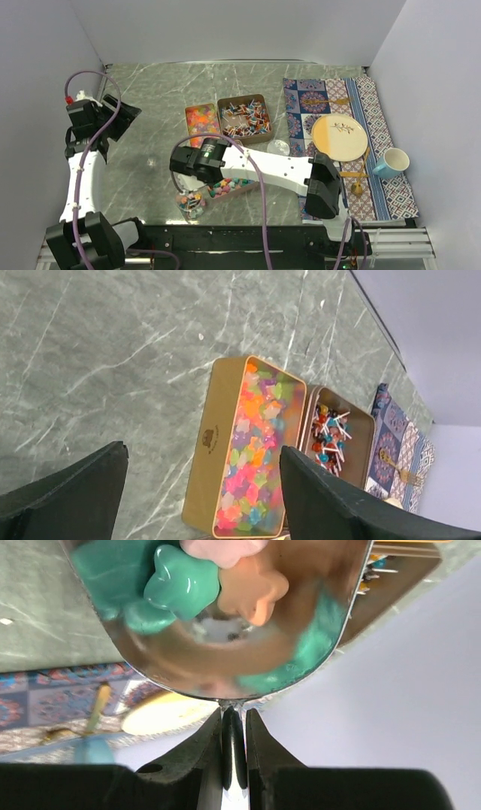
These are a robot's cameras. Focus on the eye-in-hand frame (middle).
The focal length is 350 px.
To line the gripper up with the tins located at (254, 444), it needs to move 4.9 cm right.
Projected onto the approach axis, the distance from the fingertips to the tins located at (254, 444) comes to 16.0 cm.
